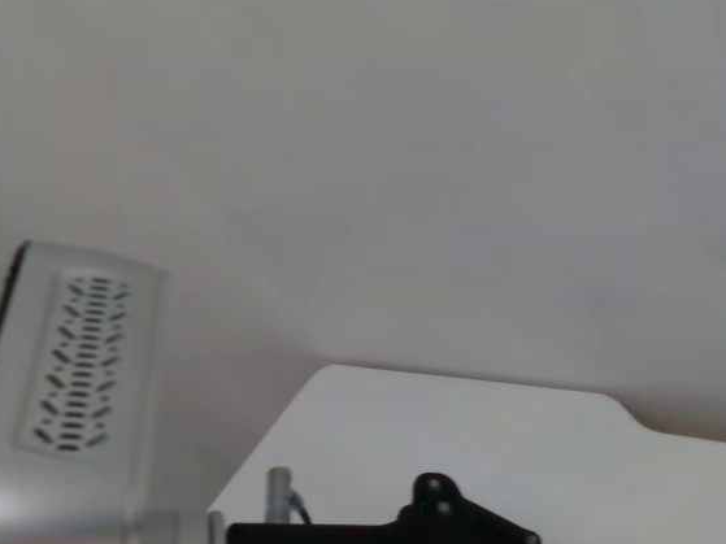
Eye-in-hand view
Which sits closer to the camera, the spot at pixel (290, 273) or the spot at pixel (308, 92), in this frame?
The spot at pixel (308, 92)
I'm trying to tell which is farther from the camera, the spot at pixel (373, 90) or the spot at pixel (422, 349).
The spot at pixel (422, 349)
From the camera, how far is the spot at pixel (181, 43)? Spell it out.
Nineteen inches
